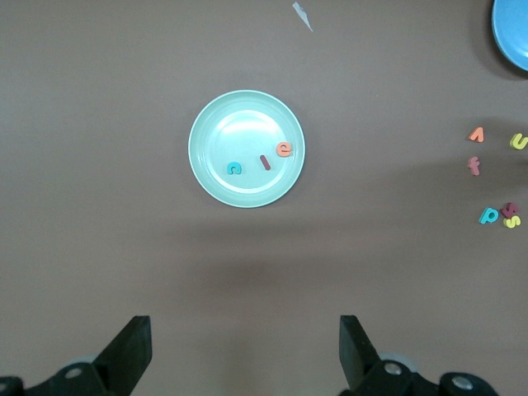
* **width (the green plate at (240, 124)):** 20.0 centimeters.
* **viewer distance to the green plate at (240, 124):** 55.2 centimeters.
